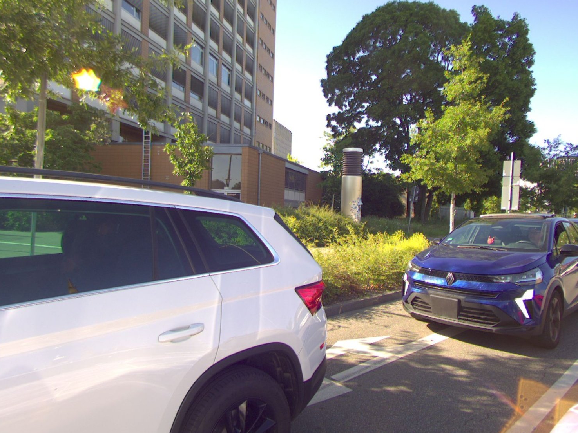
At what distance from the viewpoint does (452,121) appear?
36.5 feet

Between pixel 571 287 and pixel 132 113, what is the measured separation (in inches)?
234

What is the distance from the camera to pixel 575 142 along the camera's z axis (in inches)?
1132

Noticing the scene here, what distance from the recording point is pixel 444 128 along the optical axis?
36.4ft

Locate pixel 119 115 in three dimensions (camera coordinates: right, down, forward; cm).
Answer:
(-211, -121, 472)

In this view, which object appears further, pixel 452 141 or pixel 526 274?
pixel 452 141

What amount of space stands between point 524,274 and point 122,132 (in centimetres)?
3259

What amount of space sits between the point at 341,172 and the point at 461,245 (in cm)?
1760

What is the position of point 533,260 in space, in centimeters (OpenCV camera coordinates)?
(285, 49, 470)

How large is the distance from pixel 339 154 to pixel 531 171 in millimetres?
9461

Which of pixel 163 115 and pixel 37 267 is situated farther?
pixel 163 115

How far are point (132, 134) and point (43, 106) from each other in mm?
30994

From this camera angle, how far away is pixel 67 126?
1980cm

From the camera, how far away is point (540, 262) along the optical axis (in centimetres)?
476

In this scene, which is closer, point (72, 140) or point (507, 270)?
point (507, 270)

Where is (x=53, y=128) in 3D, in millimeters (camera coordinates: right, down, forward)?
(-13040, -4712, 20934)

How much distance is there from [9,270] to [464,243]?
17.9ft

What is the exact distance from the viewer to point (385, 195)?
41.8 metres

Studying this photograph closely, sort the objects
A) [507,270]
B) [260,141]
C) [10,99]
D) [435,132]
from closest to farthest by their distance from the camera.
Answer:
[507,270], [10,99], [435,132], [260,141]

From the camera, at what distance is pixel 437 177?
11.1m

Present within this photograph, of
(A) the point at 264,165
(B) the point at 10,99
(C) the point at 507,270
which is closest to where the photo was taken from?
(C) the point at 507,270

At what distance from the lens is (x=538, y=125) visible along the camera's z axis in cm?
3054

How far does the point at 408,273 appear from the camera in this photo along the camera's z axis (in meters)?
5.67
